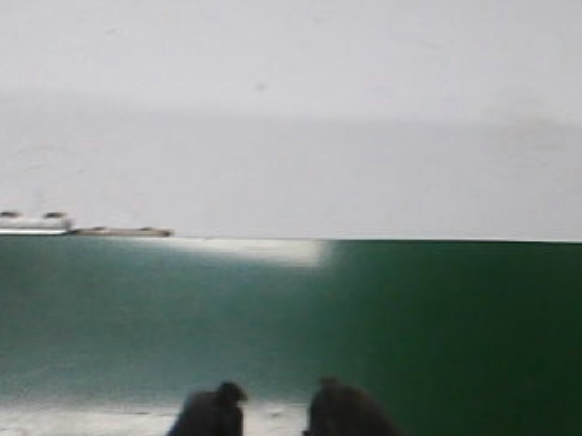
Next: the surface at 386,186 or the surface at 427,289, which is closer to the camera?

The surface at 427,289.

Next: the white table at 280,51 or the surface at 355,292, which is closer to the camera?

The surface at 355,292.

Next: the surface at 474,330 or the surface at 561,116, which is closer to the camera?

The surface at 474,330.

